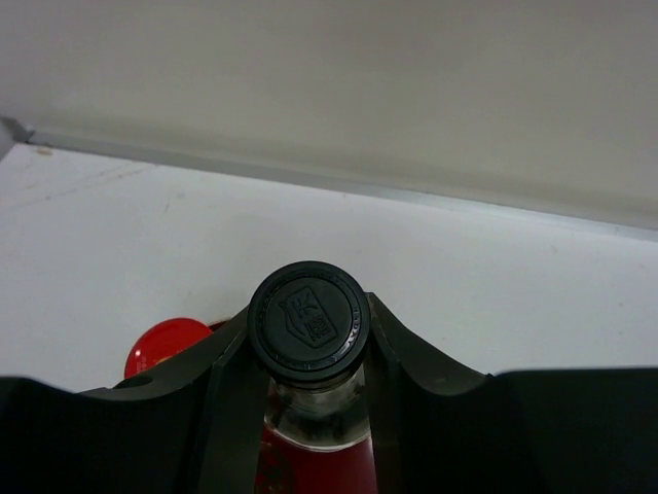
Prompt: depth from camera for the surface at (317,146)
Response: 511 millimetres.

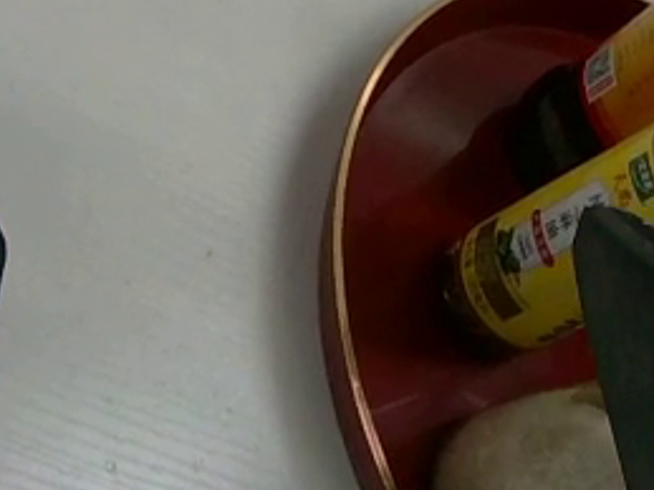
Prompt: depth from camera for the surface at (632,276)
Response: 126 millimetres.

